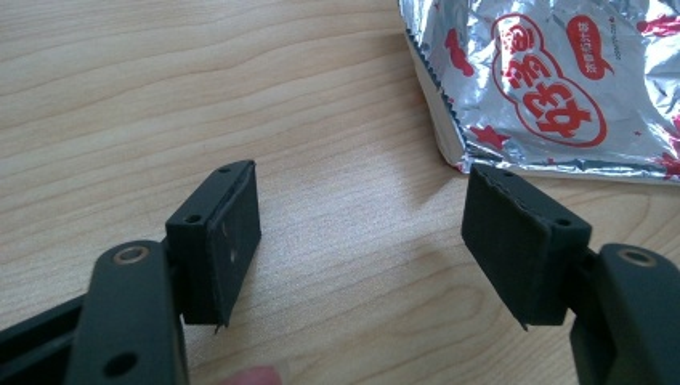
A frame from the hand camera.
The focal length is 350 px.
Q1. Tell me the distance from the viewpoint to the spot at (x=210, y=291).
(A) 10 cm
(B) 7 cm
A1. (B)

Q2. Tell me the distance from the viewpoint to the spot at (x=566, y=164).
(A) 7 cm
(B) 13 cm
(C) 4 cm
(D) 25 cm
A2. (B)

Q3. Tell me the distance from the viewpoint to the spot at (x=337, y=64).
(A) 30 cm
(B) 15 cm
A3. (B)

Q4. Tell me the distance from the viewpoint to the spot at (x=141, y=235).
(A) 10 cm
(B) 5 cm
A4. (A)

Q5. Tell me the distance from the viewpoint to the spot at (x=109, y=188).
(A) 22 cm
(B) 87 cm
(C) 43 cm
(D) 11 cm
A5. (D)

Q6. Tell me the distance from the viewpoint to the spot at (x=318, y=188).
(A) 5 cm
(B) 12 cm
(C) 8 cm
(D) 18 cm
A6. (B)

